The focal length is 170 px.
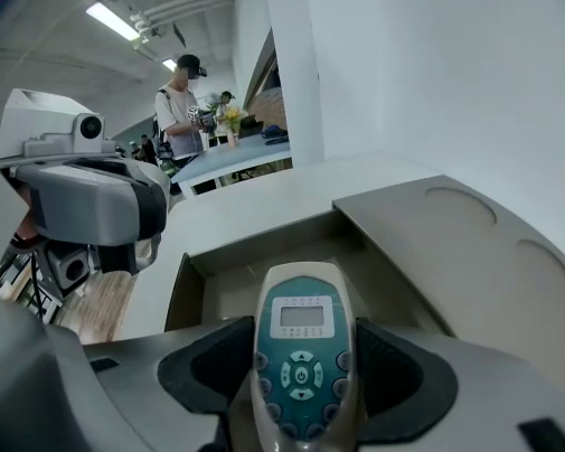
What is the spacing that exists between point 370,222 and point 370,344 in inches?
3.74

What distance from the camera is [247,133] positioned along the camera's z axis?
2.326 meters

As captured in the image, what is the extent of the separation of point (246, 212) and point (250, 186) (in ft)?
0.384

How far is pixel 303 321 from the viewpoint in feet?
0.269

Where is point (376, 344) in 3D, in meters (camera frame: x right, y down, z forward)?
(0.042, 0.054, 0.060)

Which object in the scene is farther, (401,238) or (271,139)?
(271,139)

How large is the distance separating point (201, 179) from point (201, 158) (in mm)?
397

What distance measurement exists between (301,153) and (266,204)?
1.415 ft

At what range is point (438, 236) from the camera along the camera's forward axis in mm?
100

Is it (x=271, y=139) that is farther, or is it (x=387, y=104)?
(x=271, y=139)

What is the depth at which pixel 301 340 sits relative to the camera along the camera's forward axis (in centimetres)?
7.5

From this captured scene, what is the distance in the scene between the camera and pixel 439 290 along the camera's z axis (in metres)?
0.070

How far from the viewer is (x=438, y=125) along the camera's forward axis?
0.245 m

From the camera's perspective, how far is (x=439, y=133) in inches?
9.80

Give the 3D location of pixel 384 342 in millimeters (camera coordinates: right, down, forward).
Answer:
(43, 50, 55)

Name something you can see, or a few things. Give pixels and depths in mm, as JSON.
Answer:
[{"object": "teal-and-white remote control", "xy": [299, 360], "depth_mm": 69}]

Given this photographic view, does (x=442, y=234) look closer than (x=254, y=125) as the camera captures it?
Yes

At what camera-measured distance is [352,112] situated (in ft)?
1.265
